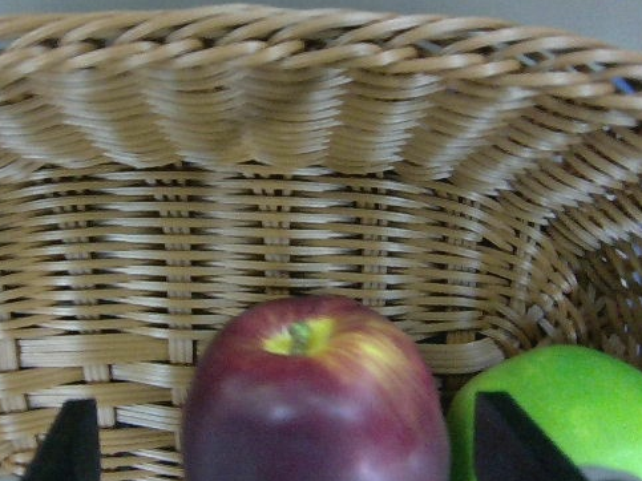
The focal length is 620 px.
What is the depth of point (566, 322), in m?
0.23
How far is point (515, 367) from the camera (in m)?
0.20
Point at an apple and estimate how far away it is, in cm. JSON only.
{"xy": [311, 407], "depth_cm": 16.2}
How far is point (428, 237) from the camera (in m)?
0.22
